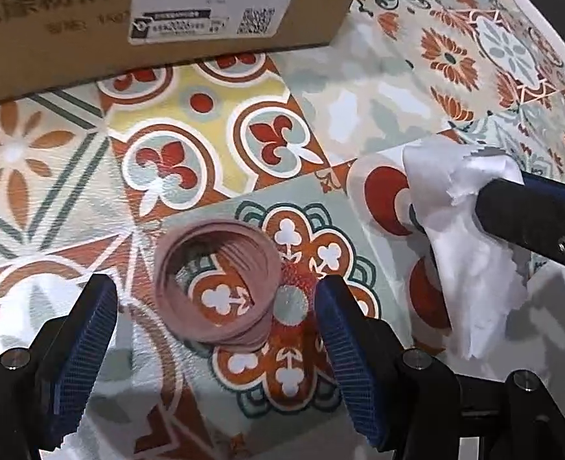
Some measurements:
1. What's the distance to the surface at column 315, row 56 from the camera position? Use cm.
I'd estimate 21 cm.
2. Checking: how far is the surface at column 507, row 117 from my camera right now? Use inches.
Maybe 9 in.
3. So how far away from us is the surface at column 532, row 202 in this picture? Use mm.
Looks like 103 mm.
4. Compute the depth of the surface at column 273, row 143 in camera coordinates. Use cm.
18 cm or so.
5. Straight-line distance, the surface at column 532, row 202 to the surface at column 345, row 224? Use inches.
Straight line: 3 in.
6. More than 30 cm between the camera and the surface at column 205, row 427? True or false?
False
